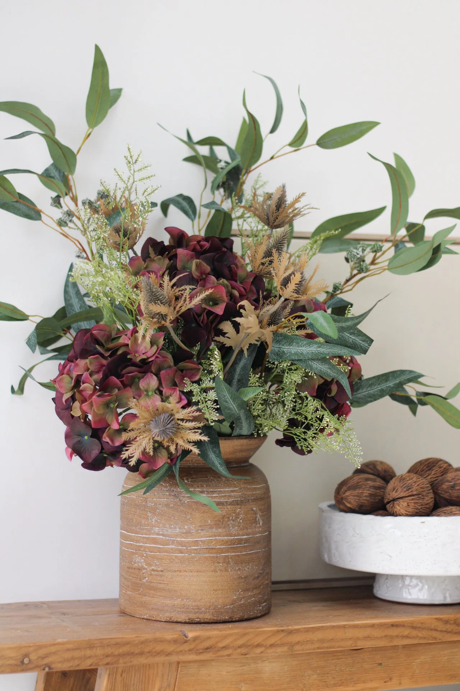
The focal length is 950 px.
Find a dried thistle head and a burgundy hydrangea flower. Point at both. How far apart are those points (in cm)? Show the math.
Dried thistle head: at (162, 428), depth ≈ 100.0 cm
Burgundy hydrangea flower: at (114, 390), depth ≈ 105.3 cm
Gap across the image ≈ 6.8 cm
Depth gap = 105.3 - 100.0 = 5.3 cm
Straight-line distance = √(gap across the image² + depth gap²) = √(6.8² + 5.3²) = 8.6 cm
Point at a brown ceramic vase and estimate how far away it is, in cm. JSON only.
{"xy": [199, 543], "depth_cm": 112.4}
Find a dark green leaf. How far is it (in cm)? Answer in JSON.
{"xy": [304, 348], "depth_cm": 108.1}
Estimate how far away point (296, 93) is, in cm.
149.4
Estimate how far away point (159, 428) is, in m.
1.000
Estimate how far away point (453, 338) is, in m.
1.541
